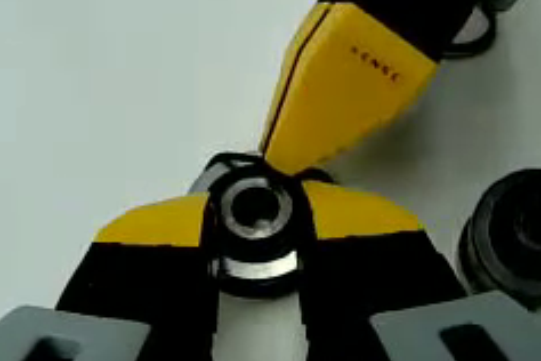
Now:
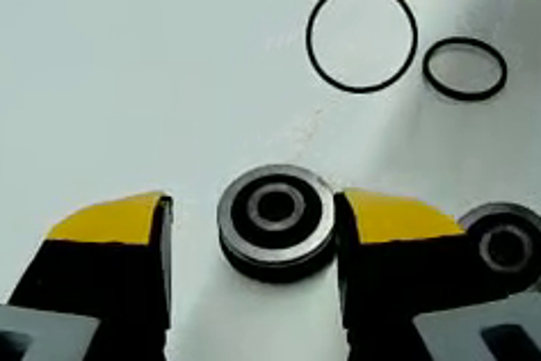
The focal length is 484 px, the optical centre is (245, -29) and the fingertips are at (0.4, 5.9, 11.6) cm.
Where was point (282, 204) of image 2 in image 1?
[261, 201]
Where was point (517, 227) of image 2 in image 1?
out of view
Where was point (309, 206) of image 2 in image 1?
[295, 202]
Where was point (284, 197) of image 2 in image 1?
[264, 194]
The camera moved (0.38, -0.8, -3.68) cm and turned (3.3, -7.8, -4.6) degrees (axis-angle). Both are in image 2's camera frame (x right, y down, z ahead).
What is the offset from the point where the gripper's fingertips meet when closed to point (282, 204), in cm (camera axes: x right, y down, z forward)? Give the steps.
In image 1: (261, 201)
Lens distortion: large, but it mostly cancels out here
Without the rotation = (261, 201) rotated by (-3.3, 7.8, 4.6) degrees = (309, 242)
Disparity in y = 242 - 204 = 38 px
Pixels from centre = 242 - (-29) = 271 px
Depth = (focal length * move down - pixels from centre * move ahead) / disparity = (484 * (-0.8) - 271 * (-3.68)) / 38 = (-387.2 - (-997.28)) / 38 = 610.08 / 38 = 16.1 cm
Right of the camera ≈ 1.3 cm
Down from the camera ≈ 8.4 cm
From the fingertips = (right, down, depth) - fingertips = (1.3, 8.4, 16.1) - (0.4, 5.9, 11.6) = (0.9, 2.5, 4.5) cm
Between the fingers? no
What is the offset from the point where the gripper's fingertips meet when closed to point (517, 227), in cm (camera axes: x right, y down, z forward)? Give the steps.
In image 1: out of view, so can't triangulate
Estimated depth ≈ 12.8 cm
Right of the camera ≈ 9.2 cm
Down from the camera ≈ 8.6 cm
From the fingertips = (right, down, depth) - fingertips = (9.2, 8.6, 12.8) - (0.4, 5.9, 11.6) = (8.8, 2.7, 1.2) cm
Between the fingers? no
